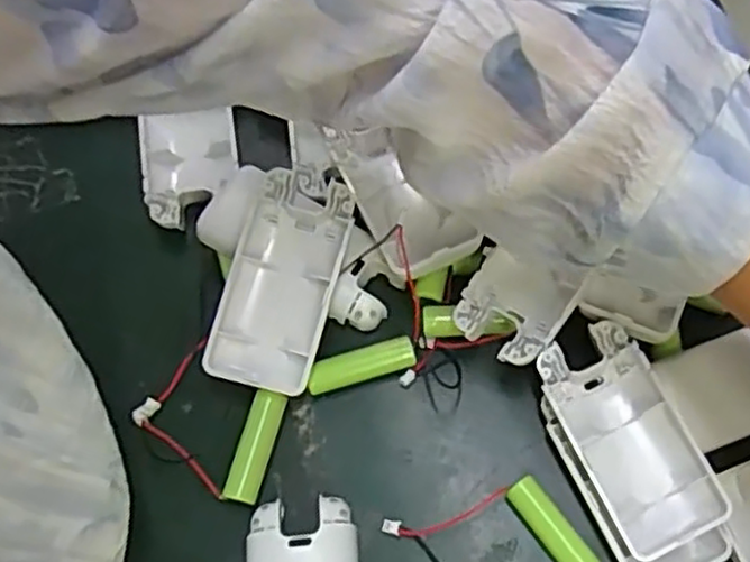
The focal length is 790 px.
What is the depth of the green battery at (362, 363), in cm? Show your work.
Edge pixels: (308, 380), (416, 350)
True span ≈ 5.1 cm
Span in pixels = sqrt((416 - 308)^2 + (380 - 350)^2) = 112 px
Distance = focal length * true span / span in pixels = 790 * 5.1 / 112 = 36.0 cm
